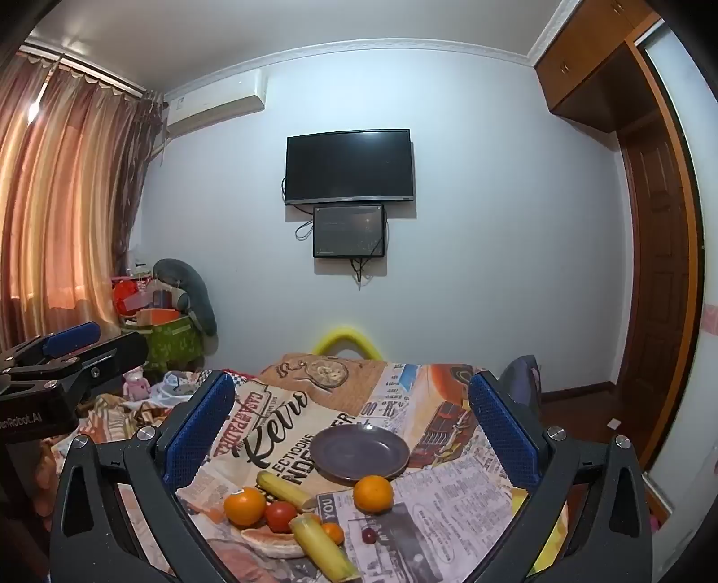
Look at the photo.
Q: Determine the distance from the point at (464, 293) to the point at (172, 237). (Unit: m)
A: About 2.0 metres.
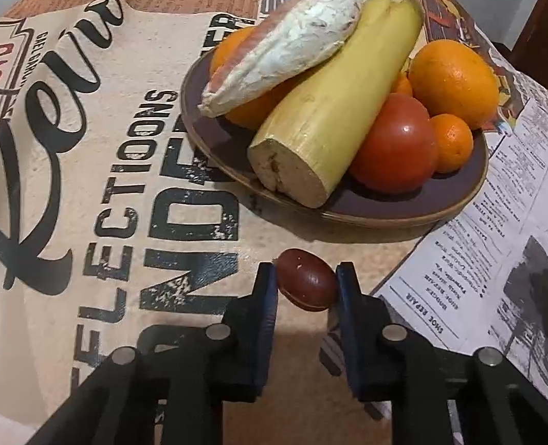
Q: Determine the distance from the point at (145, 201) to the point at (513, 169). (Unit: m)
A: About 0.2 metres.
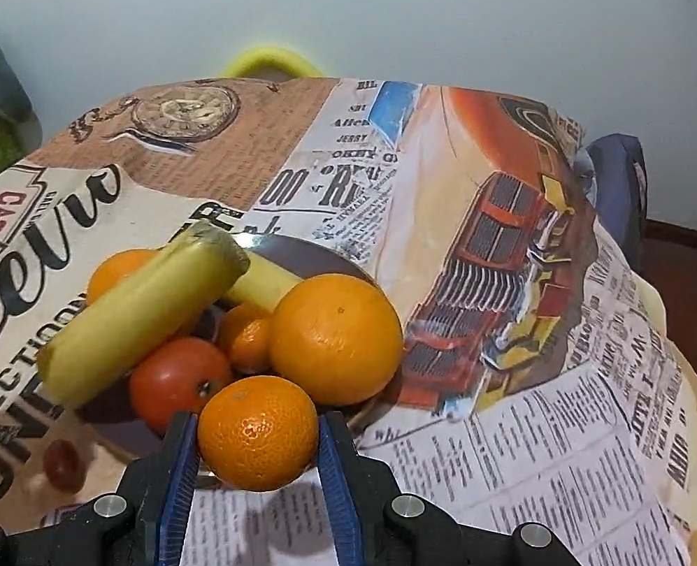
Q: Determine the distance from the point at (433, 288) to the point at (173, 498). (Unit: m)
A: About 0.2 metres.
